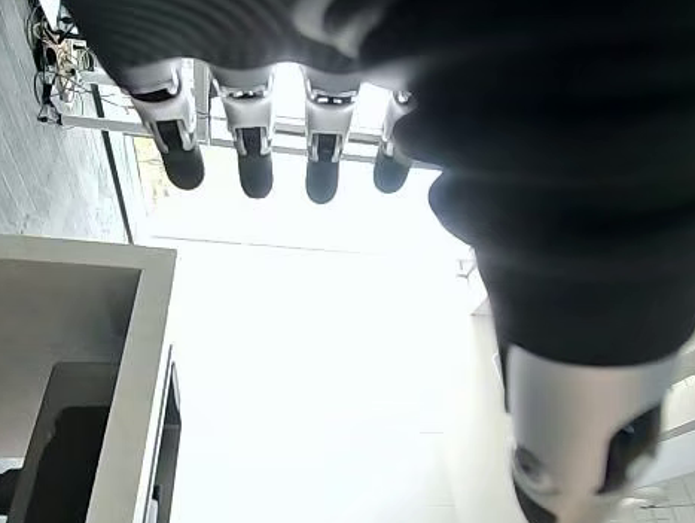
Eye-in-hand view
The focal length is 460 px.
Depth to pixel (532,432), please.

Approx. 9.0 centimeters.

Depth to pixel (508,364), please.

Approx. 9.2 centimeters.

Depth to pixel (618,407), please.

Approx. 7.4 centimeters.

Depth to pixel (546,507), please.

Approx. 10.5 centimeters.

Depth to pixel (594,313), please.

Approx. 6.8 centimeters.

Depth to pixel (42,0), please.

Approx. 182.6 centimeters.

